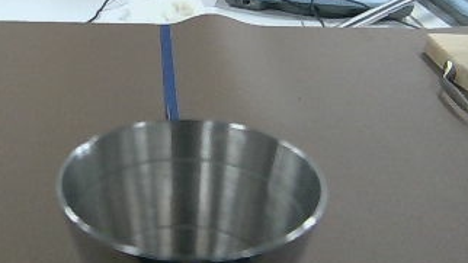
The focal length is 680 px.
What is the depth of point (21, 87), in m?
0.54
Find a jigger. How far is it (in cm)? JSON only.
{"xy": [210, 262], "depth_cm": 16.9}
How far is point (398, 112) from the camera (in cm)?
50.3
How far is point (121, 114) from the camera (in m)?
0.49
